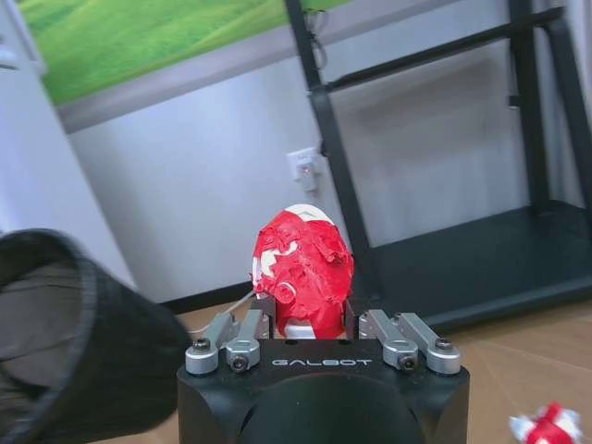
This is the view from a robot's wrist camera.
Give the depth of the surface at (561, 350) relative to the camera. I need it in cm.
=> About 67.7 centimeters.
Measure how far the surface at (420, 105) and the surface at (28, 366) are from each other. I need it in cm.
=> About 105.9 centimeters.
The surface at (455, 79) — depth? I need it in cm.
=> About 101.5 centimeters.
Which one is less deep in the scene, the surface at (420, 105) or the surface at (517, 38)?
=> The surface at (517, 38).
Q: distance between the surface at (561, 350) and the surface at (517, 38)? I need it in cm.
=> About 72.4 centimeters.
